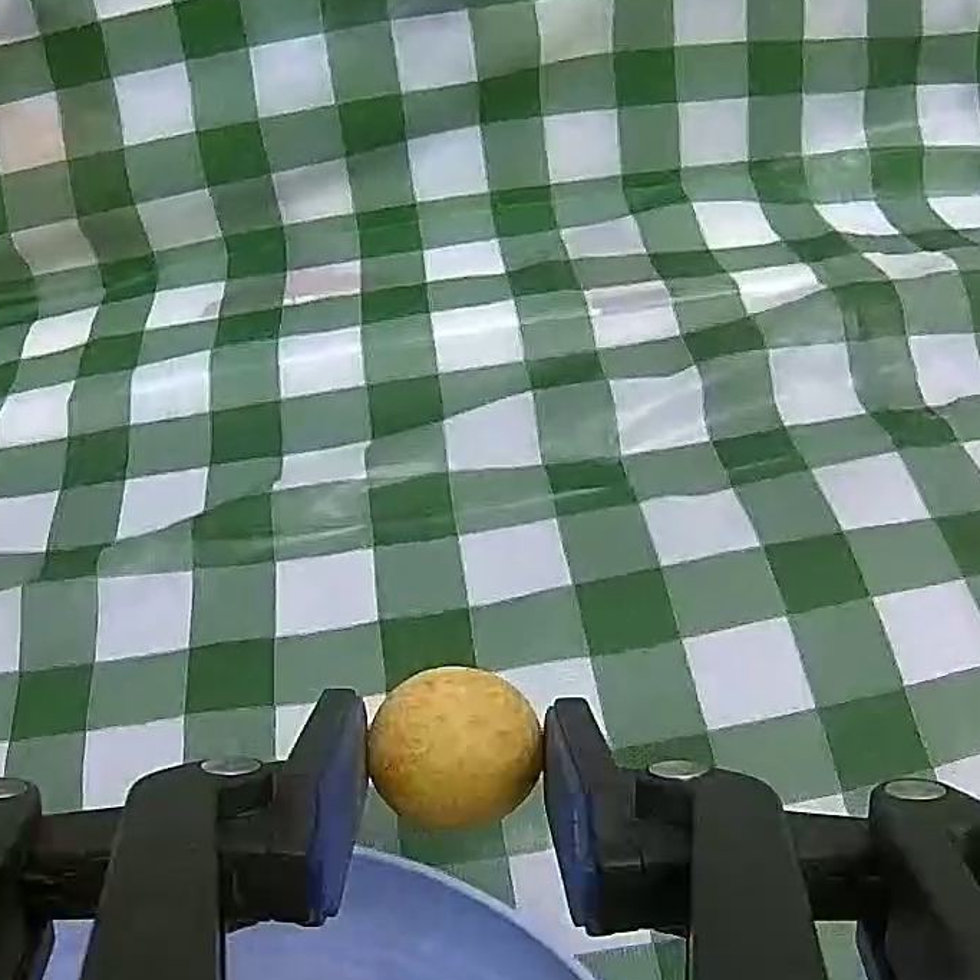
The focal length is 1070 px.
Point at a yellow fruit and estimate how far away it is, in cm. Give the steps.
Location: (452, 748)
Edges: (455, 666), (455, 830)
Size in the image = 830 - 666 = 164 px
Real size: about 2.2 cm
Depth = focal length * real size / size in the image = 1070 * 2.2 / 164 = 14.4 cm
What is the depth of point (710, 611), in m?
0.32
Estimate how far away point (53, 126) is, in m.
0.43
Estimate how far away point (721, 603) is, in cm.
31.9
